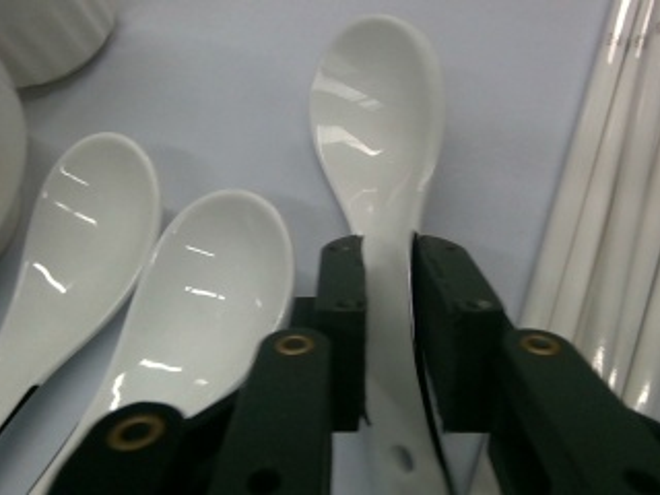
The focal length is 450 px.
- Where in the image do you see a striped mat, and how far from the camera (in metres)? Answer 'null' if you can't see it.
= null
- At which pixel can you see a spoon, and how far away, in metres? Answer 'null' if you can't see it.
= (x=378, y=124), 0.12 m
